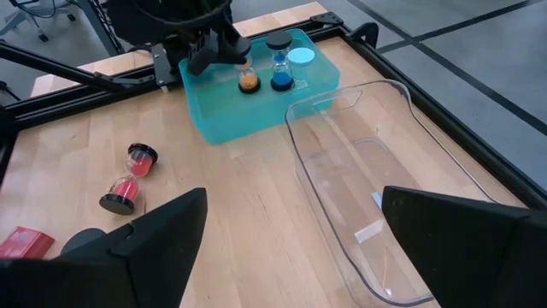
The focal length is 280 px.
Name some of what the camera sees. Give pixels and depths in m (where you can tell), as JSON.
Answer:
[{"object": "clear tray", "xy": [375, 171]}, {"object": "blue sand timer", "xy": [279, 66], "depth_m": 0.527}, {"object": "orange timer", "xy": [248, 79], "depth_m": 0.539}, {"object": "green tray", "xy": [256, 97]}]

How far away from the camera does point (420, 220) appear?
8.5 cm

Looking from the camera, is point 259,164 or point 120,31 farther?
point 259,164

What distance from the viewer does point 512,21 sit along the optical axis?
6.878ft

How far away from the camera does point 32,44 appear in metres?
2.38

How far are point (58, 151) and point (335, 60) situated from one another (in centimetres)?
57.2

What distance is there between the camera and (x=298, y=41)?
565mm

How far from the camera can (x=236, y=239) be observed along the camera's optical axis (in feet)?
1.21

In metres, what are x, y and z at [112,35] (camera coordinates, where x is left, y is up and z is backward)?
(0.988, 0.721, -1.705)

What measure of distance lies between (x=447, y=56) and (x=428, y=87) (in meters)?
0.40

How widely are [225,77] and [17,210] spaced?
0.42 meters

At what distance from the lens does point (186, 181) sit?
43.6cm

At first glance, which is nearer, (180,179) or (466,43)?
(180,179)

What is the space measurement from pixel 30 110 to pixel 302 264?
62.0cm

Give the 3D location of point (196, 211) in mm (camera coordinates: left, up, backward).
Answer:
(26, -21, -96)

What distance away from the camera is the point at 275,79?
1.793ft

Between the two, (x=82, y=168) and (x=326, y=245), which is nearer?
(x=326, y=245)

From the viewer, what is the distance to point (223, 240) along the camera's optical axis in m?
0.37
